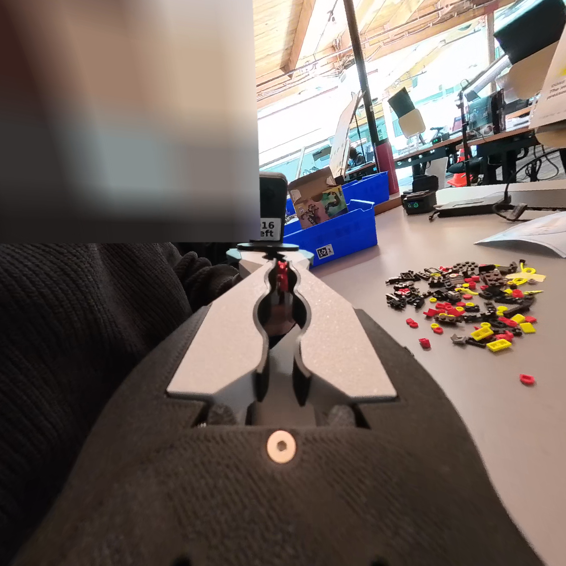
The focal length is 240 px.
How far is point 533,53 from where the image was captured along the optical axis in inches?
52.30

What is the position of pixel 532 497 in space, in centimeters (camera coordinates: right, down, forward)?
(14.2, 12.2, 13.5)

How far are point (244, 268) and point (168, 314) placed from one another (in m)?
0.153

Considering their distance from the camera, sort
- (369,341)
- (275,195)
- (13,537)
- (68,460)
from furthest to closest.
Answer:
(275,195), (68,460), (13,537), (369,341)

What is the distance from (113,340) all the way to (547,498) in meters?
0.317

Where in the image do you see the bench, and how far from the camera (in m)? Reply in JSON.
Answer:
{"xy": [495, 413], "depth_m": 0.179}

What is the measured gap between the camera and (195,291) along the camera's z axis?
0.388 m

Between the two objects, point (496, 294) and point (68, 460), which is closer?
point (68, 460)

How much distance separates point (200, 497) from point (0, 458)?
6.71 inches

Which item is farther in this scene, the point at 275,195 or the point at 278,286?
the point at 275,195

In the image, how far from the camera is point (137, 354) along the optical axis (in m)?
0.235

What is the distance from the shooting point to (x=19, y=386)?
0.468 ft

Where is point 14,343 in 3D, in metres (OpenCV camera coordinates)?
(-0.165, 0.037, 0.146)

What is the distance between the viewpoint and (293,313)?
0.111 meters

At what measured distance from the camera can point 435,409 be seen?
0.061 metres

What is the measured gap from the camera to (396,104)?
246.8cm

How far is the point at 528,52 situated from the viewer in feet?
4.431

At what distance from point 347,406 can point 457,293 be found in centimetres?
31.1
